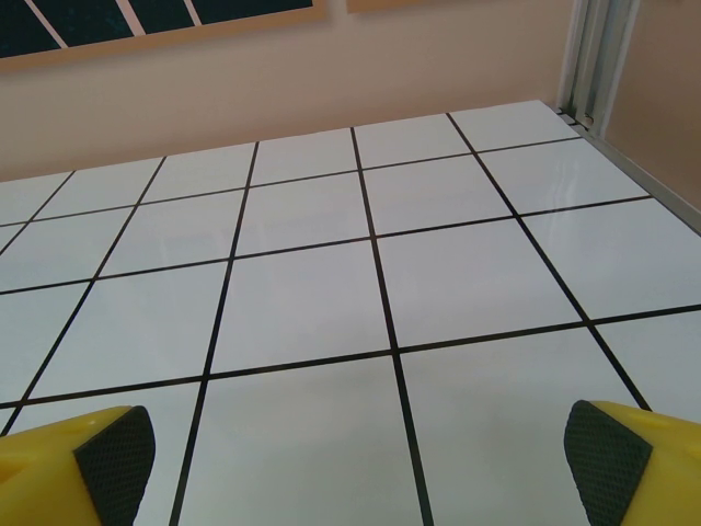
Q: Relative to the camera, is point (136, 334) nearer than point (223, 56)?
A: yes
Q: Which is closer to where the photo was taken from, point (137, 436) or point (577, 366)?
A: point (137, 436)
Q: Work out which of point (204, 278) and point (605, 491) is closer to the camera.
A: point (605, 491)
